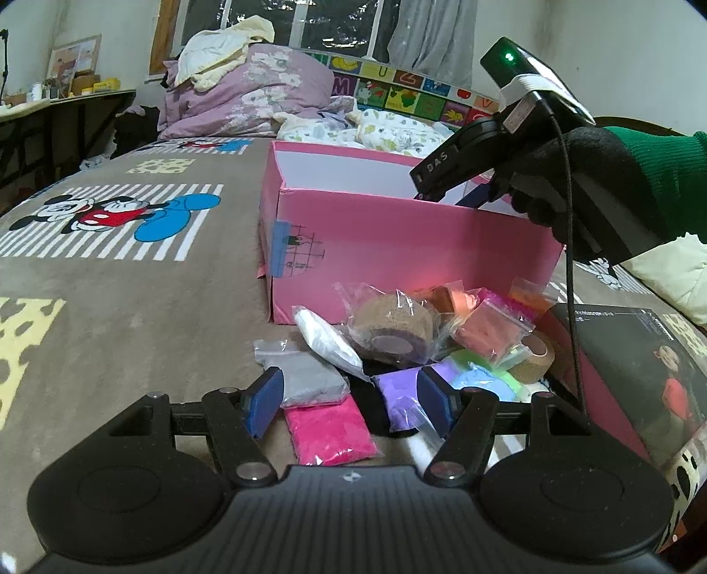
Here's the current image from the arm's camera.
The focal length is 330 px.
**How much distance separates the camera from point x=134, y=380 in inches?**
6.7 in, roughly.

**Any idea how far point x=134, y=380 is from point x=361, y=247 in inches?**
Somewhere around 7.0 in.

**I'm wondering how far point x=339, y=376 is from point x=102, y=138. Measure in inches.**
The distance is about 78.0 in.

